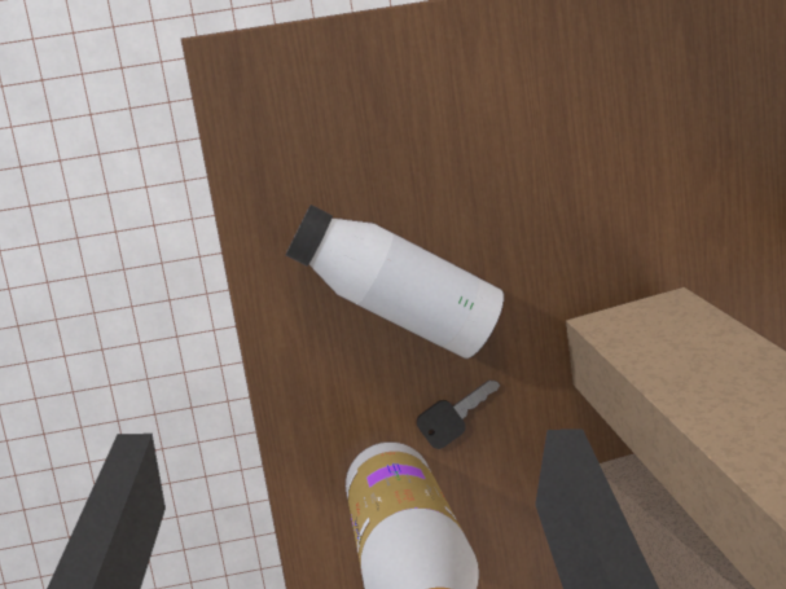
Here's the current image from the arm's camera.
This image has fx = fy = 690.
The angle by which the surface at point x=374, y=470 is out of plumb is 0 deg.
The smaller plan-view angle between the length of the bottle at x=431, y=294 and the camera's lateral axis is 28 deg.
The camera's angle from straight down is 11 deg.
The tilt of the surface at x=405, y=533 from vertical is 21 deg.
